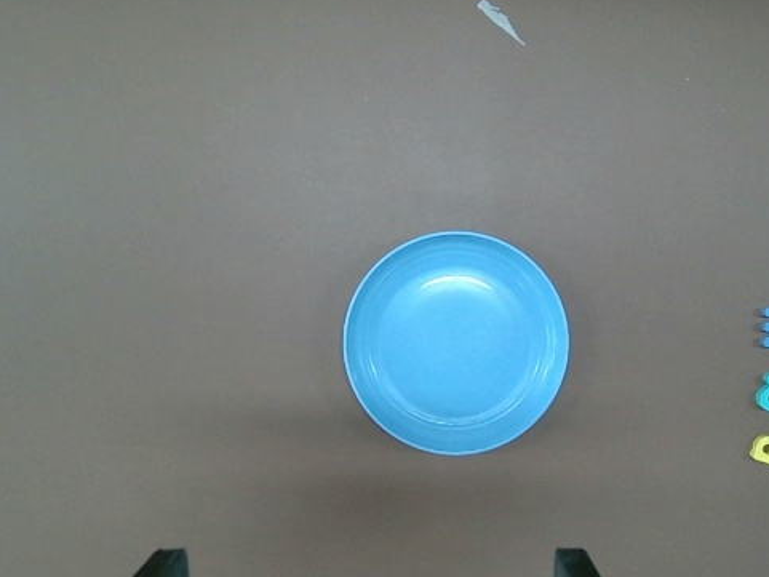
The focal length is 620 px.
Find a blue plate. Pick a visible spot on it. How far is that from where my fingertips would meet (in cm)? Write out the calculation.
Where the fingertips would meet: pixel (373, 562), depth: about 16.4 cm
Blue plate: pixel (456, 341), depth: about 56.0 cm
Forward = object depth - fingertip depth = 56.0 - 16.4 = 39.6 cm
Right of the fingertips: about 5.0 cm
Down from the fingertips: about -5.1 cm
Distance = sqrt(forward^2 + right^2 + down^2) = sqrt(39.6^2 + 5.0^2 + (-5.1)^2) = 40.2 cm
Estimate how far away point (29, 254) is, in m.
0.565
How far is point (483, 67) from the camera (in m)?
0.549
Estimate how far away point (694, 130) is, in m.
0.551
